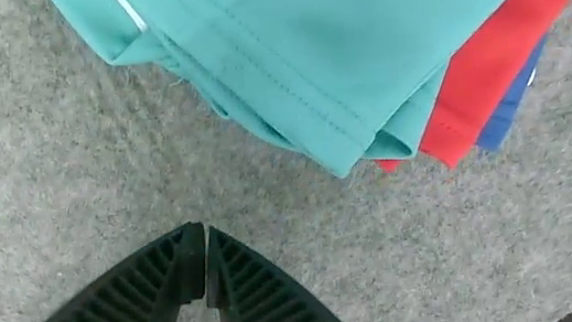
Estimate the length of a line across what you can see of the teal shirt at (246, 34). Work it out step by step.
Real span ≈ 15.9 cm
Edges: (79, 34), (543, 34)
Span in the image = 543 - 79 = 464 px
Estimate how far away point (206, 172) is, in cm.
23.6
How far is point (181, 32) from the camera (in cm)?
15.3
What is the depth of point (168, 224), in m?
0.24
